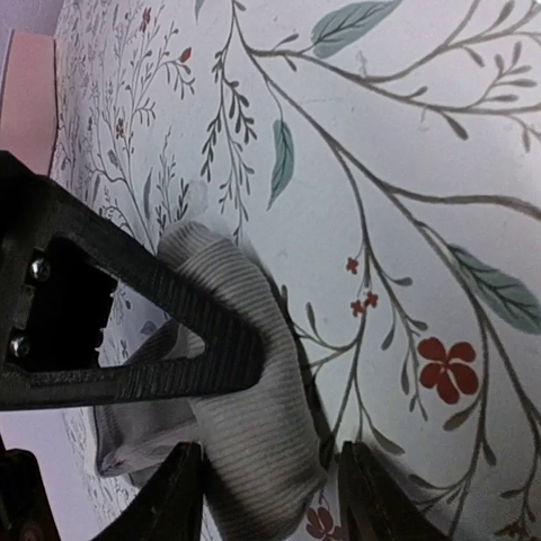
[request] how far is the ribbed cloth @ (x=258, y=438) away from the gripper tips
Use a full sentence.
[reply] The distance separating the ribbed cloth @ (x=258, y=438) from the fingertips is 7 millimeters.
